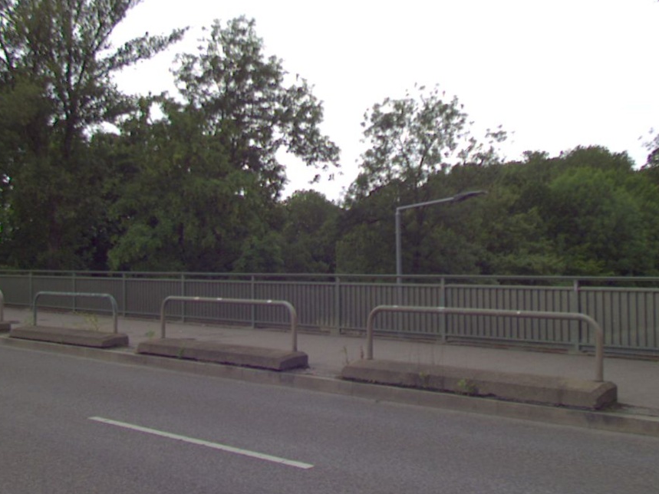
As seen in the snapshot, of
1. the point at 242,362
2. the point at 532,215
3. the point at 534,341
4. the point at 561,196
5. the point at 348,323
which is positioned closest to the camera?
the point at 242,362

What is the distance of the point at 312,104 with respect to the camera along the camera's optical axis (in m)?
38.4

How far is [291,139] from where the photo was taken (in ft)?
117

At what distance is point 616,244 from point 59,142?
169ft

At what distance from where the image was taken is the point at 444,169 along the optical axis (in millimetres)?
37792

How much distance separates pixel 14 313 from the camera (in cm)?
2447

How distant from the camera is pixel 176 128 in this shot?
29416 millimetres

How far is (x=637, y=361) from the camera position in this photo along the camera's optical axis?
11.7 metres

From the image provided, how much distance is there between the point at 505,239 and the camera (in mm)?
54696

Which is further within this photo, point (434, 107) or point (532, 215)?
point (532, 215)

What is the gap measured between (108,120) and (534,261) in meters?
31.8

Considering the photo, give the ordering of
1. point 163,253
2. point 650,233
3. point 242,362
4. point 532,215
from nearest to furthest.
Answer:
point 242,362, point 163,253, point 532,215, point 650,233

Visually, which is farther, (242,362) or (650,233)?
(650,233)

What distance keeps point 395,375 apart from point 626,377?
3.10 meters

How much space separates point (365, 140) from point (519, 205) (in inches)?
1144

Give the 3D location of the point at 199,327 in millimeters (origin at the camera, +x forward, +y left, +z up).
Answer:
(18526, 3166, -1916)

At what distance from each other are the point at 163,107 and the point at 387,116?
12193 mm

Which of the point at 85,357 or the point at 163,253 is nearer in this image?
the point at 85,357

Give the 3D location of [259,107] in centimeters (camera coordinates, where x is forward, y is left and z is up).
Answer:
(3539, 324, 627)

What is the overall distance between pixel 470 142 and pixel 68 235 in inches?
811

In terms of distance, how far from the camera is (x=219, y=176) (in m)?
31.8

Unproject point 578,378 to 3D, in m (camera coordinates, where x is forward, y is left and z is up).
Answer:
(9.87, -3.16, -1.63)

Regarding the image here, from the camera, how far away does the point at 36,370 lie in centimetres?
1229
